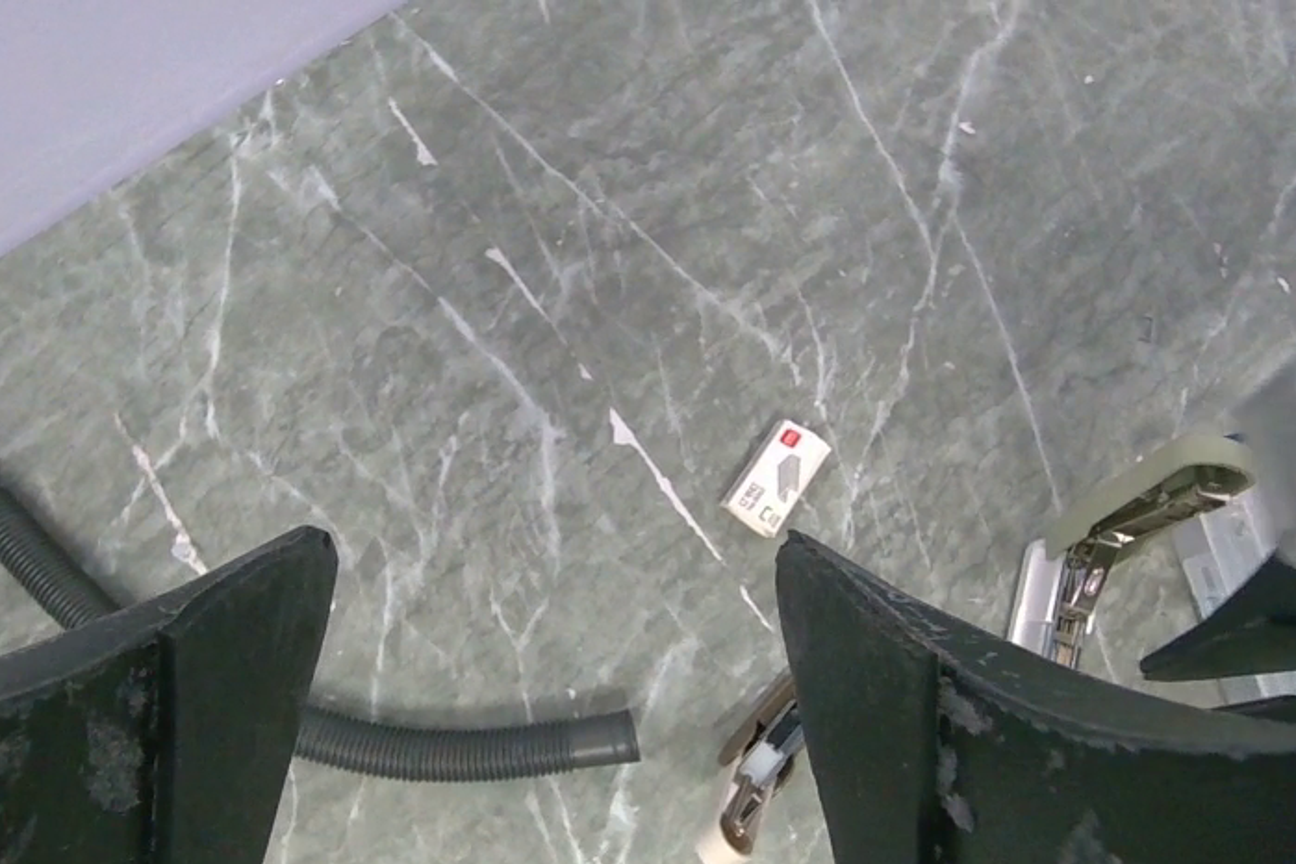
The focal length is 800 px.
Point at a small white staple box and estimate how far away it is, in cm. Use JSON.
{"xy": [762, 495], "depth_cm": 39.7}
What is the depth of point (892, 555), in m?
0.411
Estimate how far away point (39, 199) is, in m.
0.443
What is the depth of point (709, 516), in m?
0.417
